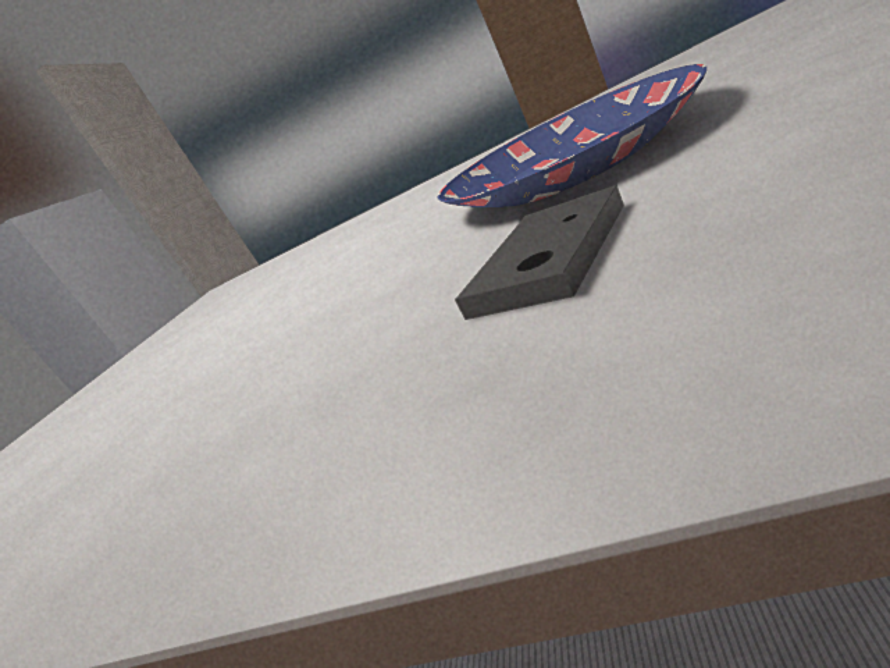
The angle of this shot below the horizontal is 21°.
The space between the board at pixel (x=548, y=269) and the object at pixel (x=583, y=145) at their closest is 1.5 inches.
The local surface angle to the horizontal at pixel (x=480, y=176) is 34°.
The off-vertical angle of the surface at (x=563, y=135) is 59°.
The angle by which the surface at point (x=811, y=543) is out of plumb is 0°.
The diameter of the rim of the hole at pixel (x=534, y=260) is 0.8 inches.
